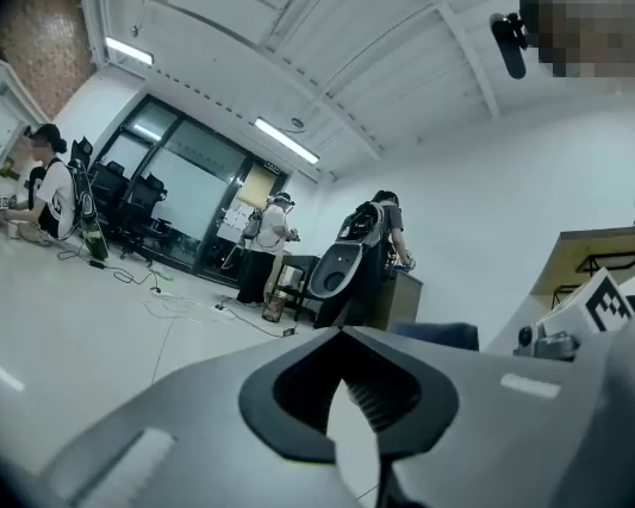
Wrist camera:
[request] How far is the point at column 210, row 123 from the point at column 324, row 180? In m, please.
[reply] 2.63m
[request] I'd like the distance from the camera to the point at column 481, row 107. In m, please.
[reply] 1.26m
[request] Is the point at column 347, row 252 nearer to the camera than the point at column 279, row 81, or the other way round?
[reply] The point at column 347, row 252
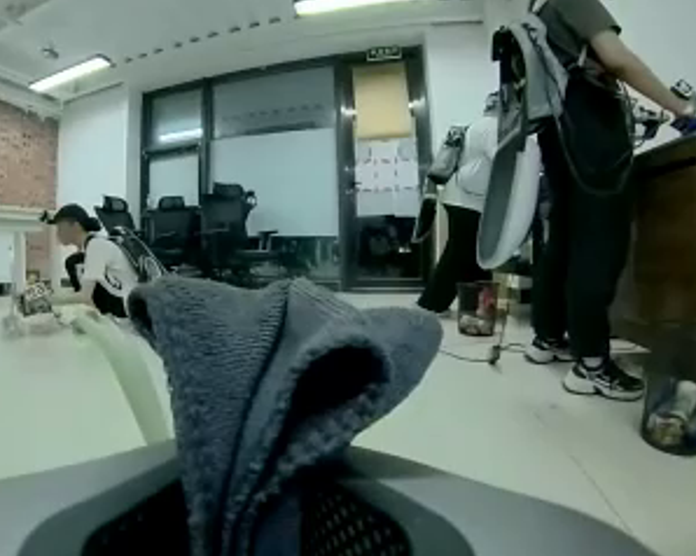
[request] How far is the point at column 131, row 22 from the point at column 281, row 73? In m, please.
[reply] 1.72m
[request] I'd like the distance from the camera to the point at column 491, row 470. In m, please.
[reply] 0.66m
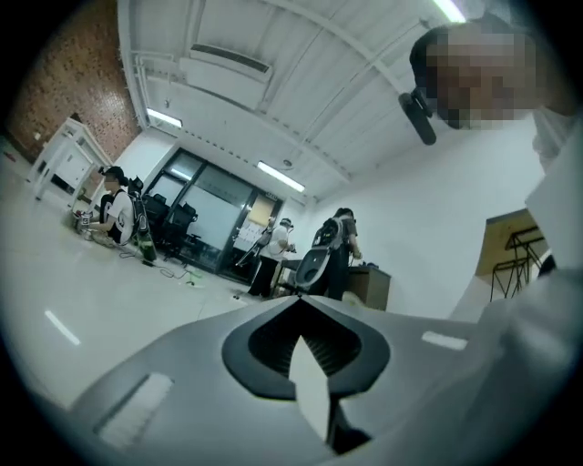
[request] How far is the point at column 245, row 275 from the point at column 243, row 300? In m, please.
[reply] 1.87m
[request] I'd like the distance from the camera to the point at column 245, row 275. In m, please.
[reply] 3.18m
